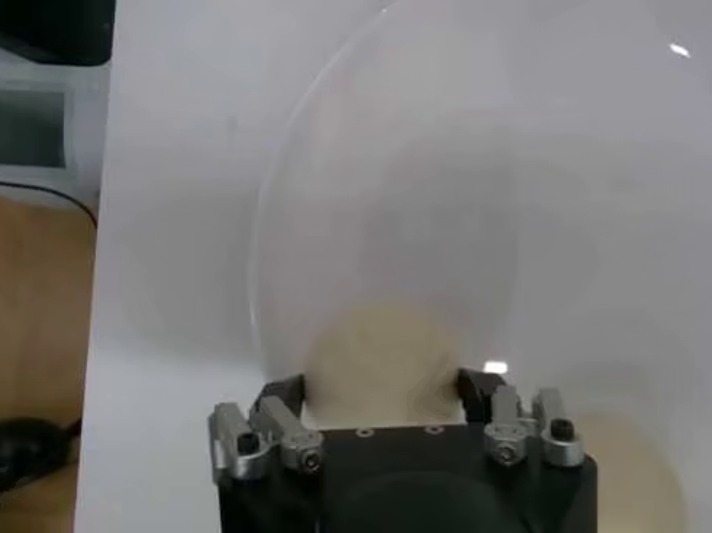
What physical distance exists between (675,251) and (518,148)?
0.323 feet

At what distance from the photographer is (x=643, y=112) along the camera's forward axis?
0.817 ft

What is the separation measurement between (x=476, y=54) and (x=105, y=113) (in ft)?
2.301

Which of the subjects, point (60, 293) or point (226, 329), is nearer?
point (226, 329)

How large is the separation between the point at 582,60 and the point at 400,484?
22.9cm

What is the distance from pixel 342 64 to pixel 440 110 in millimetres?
57

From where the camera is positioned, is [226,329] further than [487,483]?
Yes

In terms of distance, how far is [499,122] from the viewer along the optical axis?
0.821 feet

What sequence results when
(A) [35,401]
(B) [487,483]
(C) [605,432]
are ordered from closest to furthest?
(B) [487,483], (C) [605,432], (A) [35,401]

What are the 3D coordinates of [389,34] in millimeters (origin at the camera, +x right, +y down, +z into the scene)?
(18, -123, 254)

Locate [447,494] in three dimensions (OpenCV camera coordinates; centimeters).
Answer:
(2.5, 6.3, 13.1)

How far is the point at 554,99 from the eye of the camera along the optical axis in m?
0.250

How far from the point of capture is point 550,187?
250 mm

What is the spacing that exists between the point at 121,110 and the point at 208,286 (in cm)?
10.6

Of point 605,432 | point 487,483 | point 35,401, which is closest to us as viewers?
point 487,483

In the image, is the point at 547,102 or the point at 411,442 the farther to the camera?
the point at 547,102

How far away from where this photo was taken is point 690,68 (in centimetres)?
24.8

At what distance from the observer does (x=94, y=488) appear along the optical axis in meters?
0.251

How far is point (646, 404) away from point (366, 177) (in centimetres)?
18.8

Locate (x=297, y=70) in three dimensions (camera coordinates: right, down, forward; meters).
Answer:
(-0.031, -0.105, 0.258)

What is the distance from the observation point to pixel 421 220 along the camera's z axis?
0.823 ft

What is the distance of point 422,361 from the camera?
0.222 metres

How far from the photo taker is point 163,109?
10.16 inches
